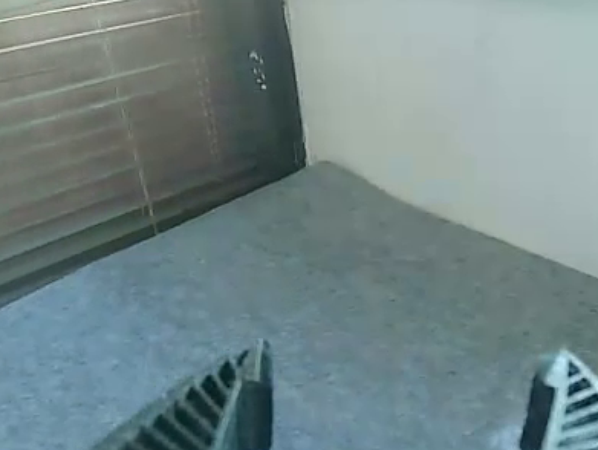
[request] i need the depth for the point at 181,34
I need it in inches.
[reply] 27.3
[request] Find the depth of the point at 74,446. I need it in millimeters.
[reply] 463
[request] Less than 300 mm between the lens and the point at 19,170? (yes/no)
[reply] No.
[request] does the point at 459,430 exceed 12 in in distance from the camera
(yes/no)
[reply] Yes.
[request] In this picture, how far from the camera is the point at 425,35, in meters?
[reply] 0.577
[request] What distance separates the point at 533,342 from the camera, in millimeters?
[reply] 483
